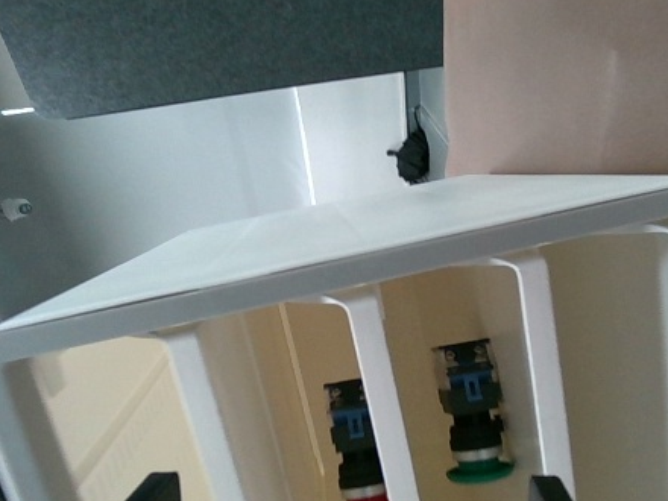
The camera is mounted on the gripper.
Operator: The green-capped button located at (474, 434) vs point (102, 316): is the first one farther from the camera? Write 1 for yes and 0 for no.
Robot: 1
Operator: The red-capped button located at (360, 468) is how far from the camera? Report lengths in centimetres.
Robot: Estimated at 32.7 cm.
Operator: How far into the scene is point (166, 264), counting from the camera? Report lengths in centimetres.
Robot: Approximately 29.5 cm.
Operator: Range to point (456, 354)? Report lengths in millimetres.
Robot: I'd say 324 mm.
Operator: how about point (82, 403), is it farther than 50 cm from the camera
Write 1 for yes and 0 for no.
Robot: 0
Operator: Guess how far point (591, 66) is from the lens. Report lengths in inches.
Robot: Maybe 13.1 in.
